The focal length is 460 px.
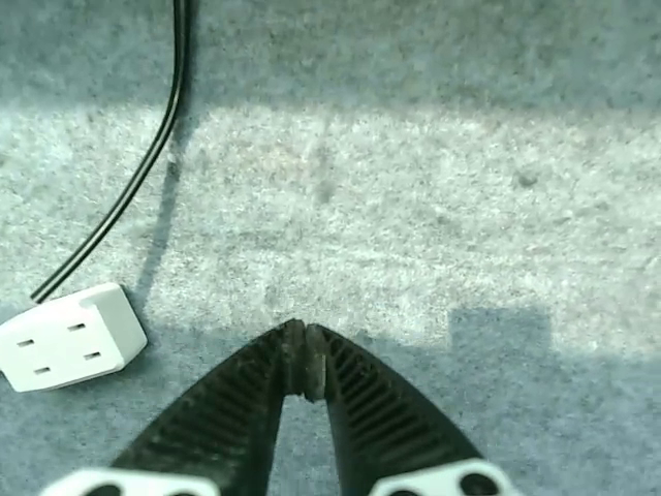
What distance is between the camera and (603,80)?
0.155 metres

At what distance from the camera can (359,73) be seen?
6.33 inches

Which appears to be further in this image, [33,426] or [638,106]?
[33,426]

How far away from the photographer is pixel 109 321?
16.6 centimetres

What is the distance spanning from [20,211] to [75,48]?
0.213 ft

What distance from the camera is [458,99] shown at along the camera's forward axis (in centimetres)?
16.0

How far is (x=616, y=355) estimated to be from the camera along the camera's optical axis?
17.5cm

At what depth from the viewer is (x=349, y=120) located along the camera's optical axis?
164 mm

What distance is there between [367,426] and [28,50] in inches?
6.88

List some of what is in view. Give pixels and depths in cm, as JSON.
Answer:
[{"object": "white outlet socket", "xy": [67, 335], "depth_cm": 16.3}]

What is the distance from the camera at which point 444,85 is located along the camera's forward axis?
16.0cm

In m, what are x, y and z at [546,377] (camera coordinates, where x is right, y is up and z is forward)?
(0.078, -0.049, 0.180)

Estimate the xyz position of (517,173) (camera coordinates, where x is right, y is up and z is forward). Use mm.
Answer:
(61, 27, 164)

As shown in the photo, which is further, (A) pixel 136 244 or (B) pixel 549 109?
(A) pixel 136 244

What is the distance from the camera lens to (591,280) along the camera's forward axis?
0.170 m

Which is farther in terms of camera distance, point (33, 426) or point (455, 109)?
point (33, 426)

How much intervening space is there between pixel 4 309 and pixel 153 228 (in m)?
0.073

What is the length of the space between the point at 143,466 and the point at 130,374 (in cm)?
12.7
